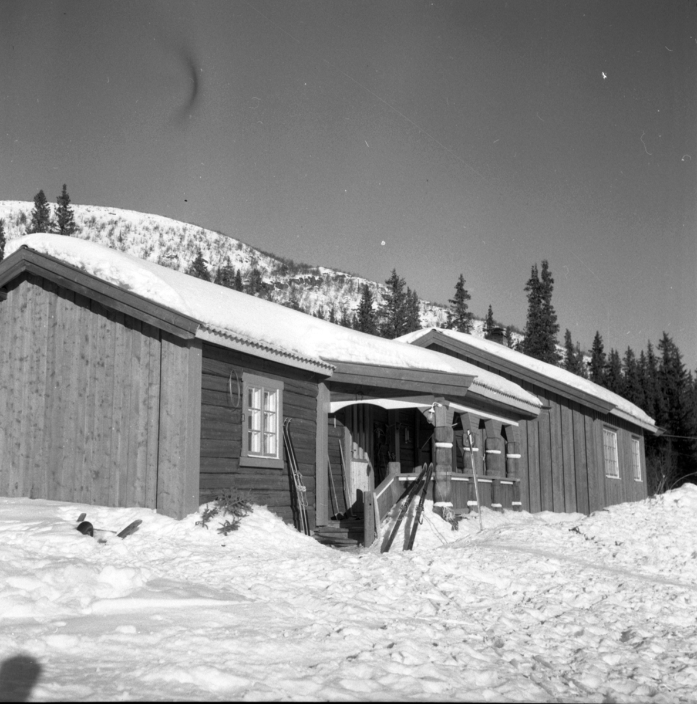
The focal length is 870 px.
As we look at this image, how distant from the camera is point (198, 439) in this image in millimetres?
11250

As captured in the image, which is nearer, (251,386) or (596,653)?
(596,653)

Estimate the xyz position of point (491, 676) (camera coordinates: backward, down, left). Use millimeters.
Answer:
(-5754, 2142, -946)

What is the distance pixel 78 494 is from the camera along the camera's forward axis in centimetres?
1161

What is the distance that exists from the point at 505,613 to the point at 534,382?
13535 mm

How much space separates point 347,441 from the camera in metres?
15.5

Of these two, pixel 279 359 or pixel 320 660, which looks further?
pixel 279 359

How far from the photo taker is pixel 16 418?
40.3 ft

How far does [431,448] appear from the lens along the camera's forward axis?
61.1 ft

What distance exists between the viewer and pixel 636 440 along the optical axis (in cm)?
2578

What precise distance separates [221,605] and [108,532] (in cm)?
309

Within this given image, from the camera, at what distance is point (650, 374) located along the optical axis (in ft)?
190

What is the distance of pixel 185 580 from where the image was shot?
8398mm

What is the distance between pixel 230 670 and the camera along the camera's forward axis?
211 inches

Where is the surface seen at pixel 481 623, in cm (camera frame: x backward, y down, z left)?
(-753, 235, -115)

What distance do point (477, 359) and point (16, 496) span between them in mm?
12422

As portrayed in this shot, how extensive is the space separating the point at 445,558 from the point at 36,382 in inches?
247

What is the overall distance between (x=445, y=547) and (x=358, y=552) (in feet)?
3.83

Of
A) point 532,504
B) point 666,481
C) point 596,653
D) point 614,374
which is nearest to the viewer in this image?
point 596,653

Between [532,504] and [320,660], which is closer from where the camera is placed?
[320,660]

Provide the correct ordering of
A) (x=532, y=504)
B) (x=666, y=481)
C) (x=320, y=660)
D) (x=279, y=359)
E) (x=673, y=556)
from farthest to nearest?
1. (x=666, y=481)
2. (x=532, y=504)
3. (x=279, y=359)
4. (x=673, y=556)
5. (x=320, y=660)

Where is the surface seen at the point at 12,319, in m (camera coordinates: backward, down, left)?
(-12.71, -0.48, 4.91)

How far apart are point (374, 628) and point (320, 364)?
7287 millimetres
